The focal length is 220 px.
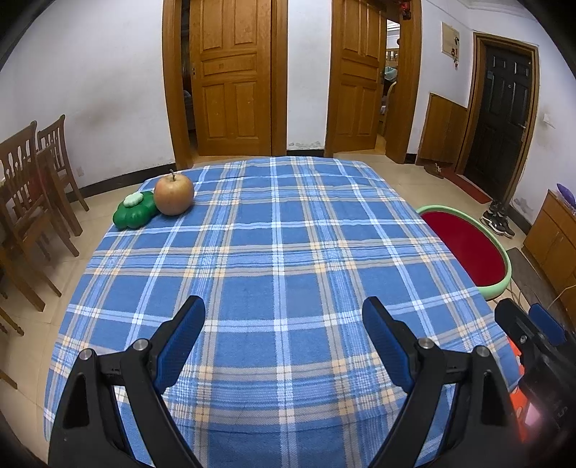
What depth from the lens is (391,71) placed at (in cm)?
235.8

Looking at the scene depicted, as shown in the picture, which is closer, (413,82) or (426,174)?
(413,82)

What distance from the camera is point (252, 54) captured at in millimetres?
1405

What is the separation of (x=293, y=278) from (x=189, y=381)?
5.86 inches

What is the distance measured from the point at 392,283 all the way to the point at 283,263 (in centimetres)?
12.9

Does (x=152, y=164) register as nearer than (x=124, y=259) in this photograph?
No

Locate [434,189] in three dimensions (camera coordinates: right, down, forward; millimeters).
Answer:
(1391, -456, 1687)

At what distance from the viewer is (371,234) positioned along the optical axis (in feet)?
0.973

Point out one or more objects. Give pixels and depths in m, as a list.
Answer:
- blue plaid cloth (273, 252): 0.267 m
- stem (173, 176): 0.310 m

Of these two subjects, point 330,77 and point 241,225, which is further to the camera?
point 330,77

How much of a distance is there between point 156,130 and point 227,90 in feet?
2.408

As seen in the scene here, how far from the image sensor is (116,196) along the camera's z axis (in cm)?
154.6

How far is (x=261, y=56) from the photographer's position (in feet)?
4.651

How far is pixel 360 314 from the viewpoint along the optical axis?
200 millimetres

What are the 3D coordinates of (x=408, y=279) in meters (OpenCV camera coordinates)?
(0.147, 0.049, 0.233)

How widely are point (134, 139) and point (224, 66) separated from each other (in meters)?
1.028

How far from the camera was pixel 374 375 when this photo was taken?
0.151 metres

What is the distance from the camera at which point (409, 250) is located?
271 millimetres
